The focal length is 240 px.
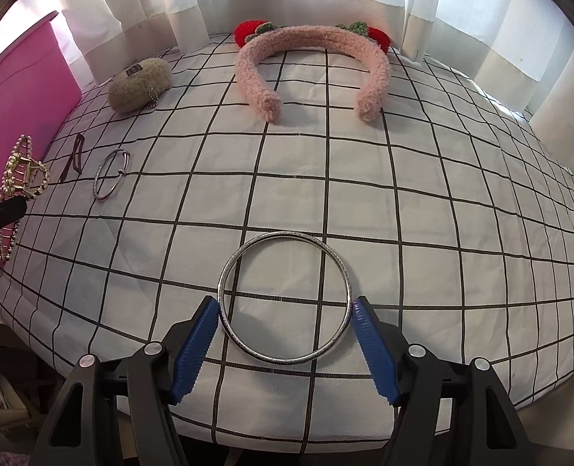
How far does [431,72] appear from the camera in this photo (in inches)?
8.57

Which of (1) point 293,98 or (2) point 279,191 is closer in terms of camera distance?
(2) point 279,191

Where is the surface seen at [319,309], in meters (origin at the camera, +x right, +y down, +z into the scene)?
(0.017, 0.040, 0.122)

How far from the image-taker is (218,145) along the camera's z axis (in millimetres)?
167

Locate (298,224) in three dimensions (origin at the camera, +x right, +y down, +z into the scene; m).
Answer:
(0.006, -0.005, 0.140)

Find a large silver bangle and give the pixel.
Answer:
(283, 234)

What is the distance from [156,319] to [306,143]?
15.1 centimetres

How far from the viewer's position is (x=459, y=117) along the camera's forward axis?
0.596 ft

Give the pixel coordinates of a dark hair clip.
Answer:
(74, 159)

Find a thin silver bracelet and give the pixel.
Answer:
(110, 169)

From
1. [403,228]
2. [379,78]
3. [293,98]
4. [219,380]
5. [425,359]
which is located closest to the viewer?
[425,359]

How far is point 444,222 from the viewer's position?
0.14 meters

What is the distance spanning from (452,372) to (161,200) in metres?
0.18

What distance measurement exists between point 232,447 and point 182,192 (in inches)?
6.36

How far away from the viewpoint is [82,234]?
0.470ft

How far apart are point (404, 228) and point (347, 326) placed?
69 millimetres

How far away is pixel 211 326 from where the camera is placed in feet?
0.33

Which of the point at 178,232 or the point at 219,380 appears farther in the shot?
the point at 178,232

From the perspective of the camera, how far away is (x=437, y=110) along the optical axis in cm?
18.2

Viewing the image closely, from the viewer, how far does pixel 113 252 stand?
0.14 metres
